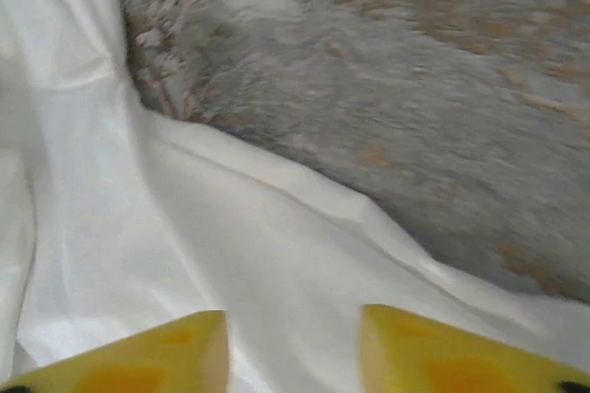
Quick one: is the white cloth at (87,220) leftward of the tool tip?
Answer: Yes
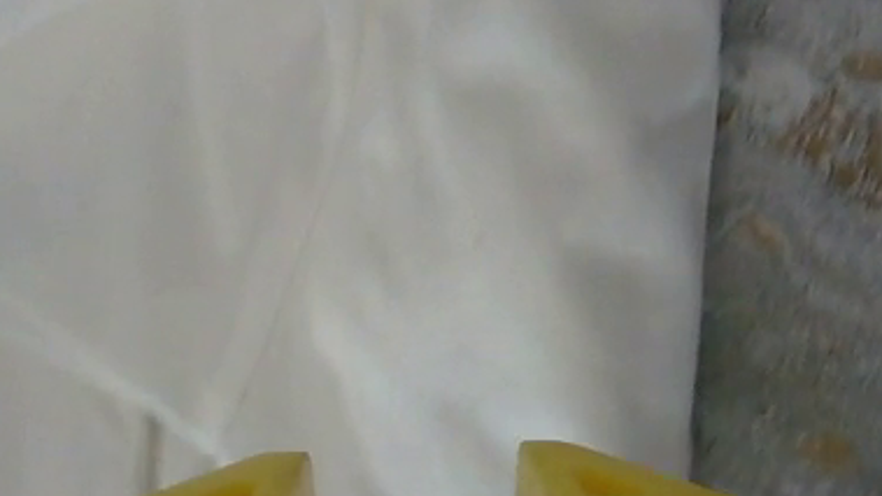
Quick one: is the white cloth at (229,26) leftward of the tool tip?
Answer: Yes
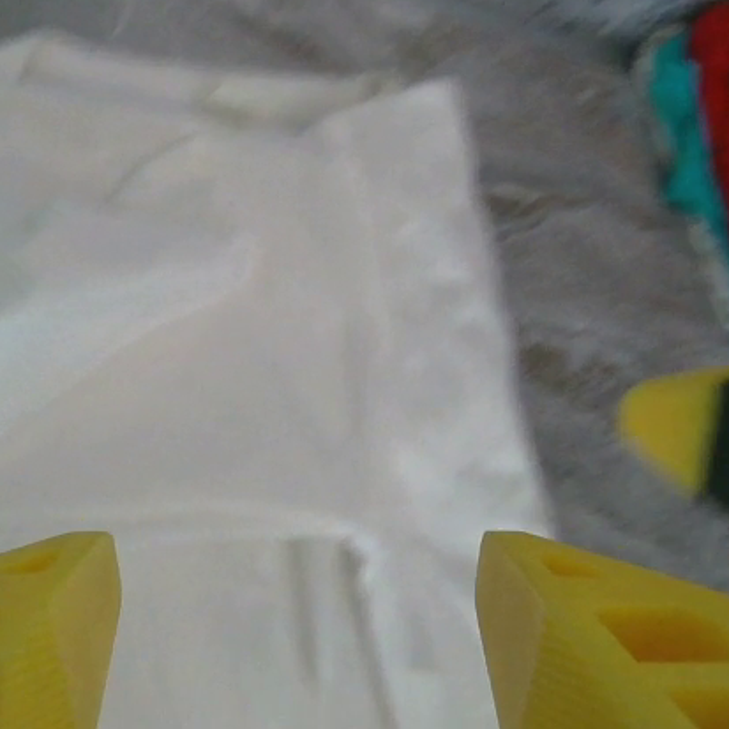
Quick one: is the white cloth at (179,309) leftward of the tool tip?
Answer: Yes
